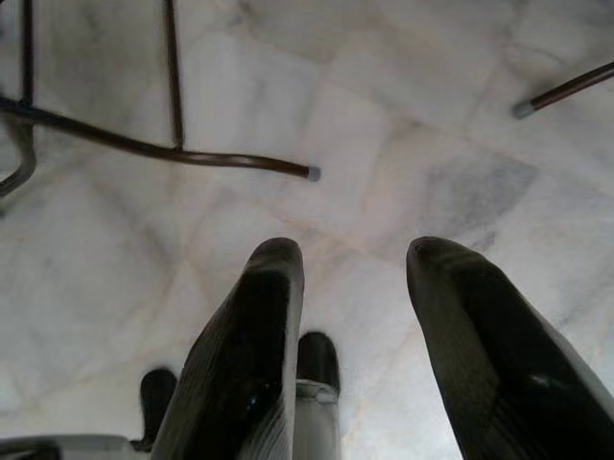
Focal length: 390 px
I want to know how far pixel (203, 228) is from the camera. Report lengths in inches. 27.9 in
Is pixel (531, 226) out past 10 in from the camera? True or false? true
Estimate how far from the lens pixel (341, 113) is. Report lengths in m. 0.728 m
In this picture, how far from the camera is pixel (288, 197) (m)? 0.696 m
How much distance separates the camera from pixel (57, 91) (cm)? 85.8 cm
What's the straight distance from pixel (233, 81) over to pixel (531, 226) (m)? 0.625 m
